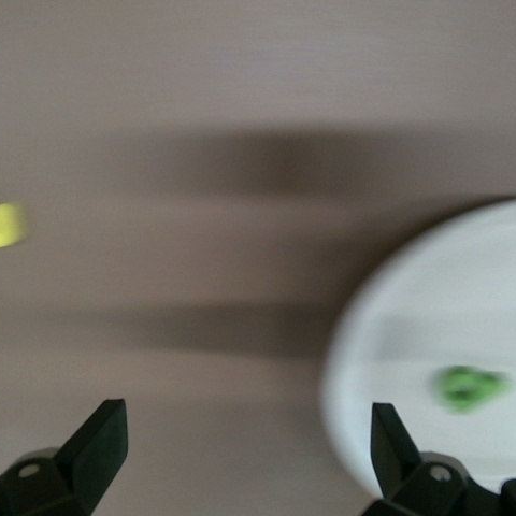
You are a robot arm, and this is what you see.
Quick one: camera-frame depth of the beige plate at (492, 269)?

206 millimeters

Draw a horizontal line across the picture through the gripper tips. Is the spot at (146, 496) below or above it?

below

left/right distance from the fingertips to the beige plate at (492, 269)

117 millimeters to the right

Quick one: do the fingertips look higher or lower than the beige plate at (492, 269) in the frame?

lower

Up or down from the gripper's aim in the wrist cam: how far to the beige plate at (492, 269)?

50 millimeters up

